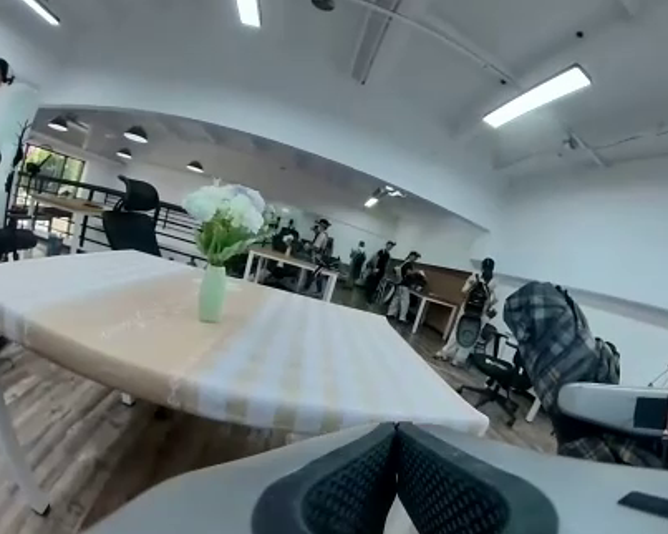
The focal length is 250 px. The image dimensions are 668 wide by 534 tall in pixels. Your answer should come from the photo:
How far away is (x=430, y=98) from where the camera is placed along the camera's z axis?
4439mm

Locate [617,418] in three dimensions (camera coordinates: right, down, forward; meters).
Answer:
(0.157, 0.083, 0.067)

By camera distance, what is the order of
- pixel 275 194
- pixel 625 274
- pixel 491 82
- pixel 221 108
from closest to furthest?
pixel 625 274
pixel 491 82
pixel 221 108
pixel 275 194

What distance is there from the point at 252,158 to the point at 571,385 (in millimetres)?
8096

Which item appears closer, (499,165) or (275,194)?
(499,165)

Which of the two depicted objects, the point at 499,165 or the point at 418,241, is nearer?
the point at 499,165

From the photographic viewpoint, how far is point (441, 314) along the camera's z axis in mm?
6477

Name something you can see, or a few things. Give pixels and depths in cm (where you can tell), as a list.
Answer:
- table [295,364]
- vase [214,281]: 85.2 cm

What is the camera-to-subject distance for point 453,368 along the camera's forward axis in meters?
4.366

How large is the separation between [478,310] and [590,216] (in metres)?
2.927

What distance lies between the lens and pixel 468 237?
623.8cm

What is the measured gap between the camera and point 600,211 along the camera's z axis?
2.914m

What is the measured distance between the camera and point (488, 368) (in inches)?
113.95

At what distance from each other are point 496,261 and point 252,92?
20.953ft

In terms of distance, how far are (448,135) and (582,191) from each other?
3.134 metres

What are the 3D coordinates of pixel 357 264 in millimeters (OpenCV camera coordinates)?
(727, -88, 8037)

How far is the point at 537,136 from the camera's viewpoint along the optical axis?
3.641 meters

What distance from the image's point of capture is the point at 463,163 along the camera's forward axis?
204.72 inches
